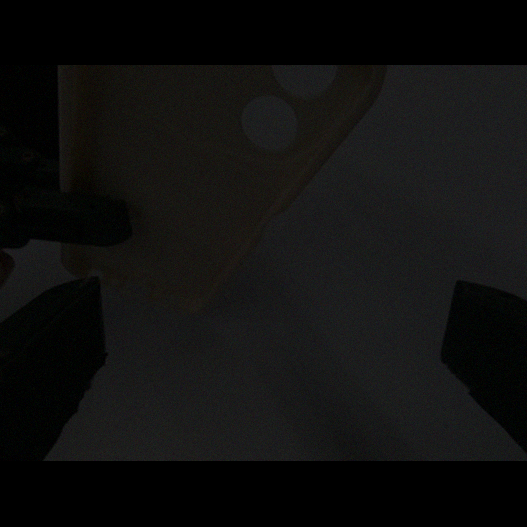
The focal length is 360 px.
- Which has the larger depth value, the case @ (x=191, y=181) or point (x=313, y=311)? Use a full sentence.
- As for the case @ (x=191, y=181) and point (x=313, y=311), the farther away is point (x=313, y=311).
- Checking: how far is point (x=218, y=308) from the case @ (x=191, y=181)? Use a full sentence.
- In the real scene, point (x=218, y=308) and the case @ (x=191, y=181) are separated by 115 mm, point to point.
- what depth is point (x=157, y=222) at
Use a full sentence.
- The camera sees point (x=157, y=222) at a depth of 153 mm.
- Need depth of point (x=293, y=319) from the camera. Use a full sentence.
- Point (x=293, y=319) sits 211 mm from the camera.
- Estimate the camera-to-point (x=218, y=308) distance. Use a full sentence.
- Point (x=218, y=308) lies at roughly 232 mm from the camera.
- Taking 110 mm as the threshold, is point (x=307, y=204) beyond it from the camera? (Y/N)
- Y
